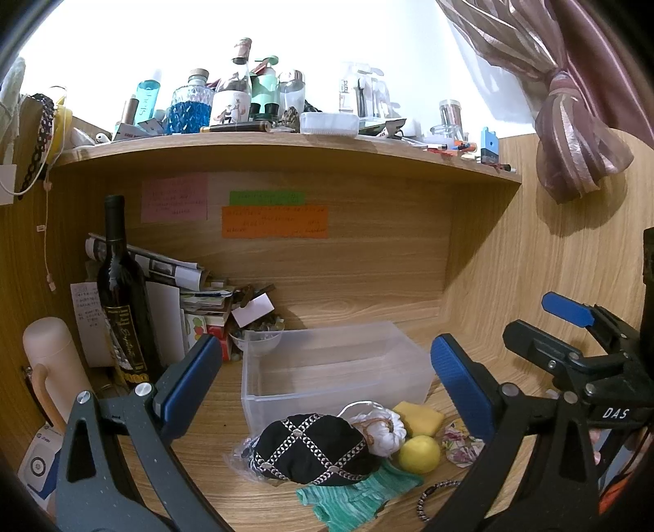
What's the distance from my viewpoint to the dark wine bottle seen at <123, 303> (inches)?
8.8

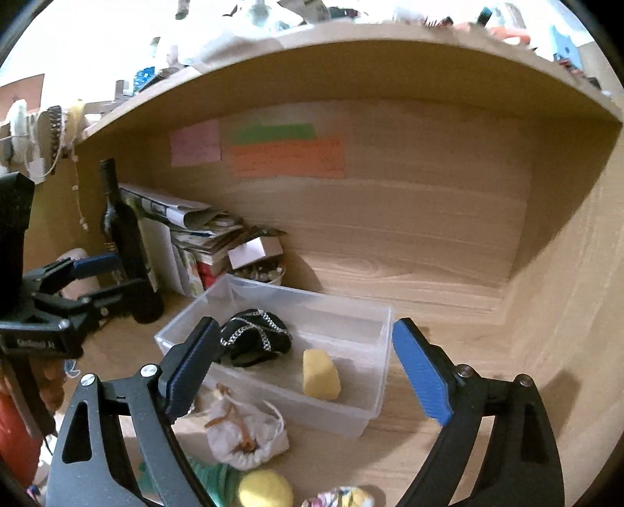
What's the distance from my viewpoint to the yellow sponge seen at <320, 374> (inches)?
9.6

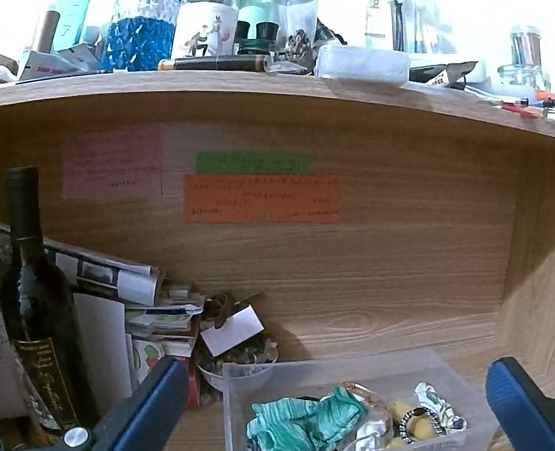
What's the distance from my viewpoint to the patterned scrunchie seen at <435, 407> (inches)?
12.2

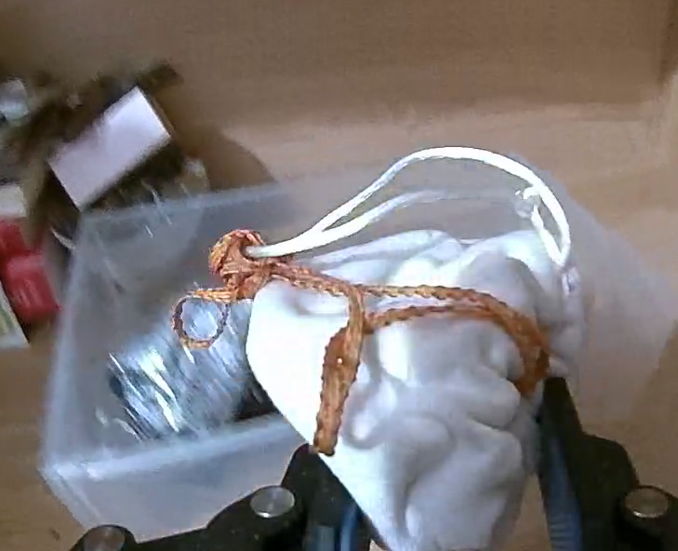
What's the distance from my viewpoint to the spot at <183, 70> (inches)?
14.4

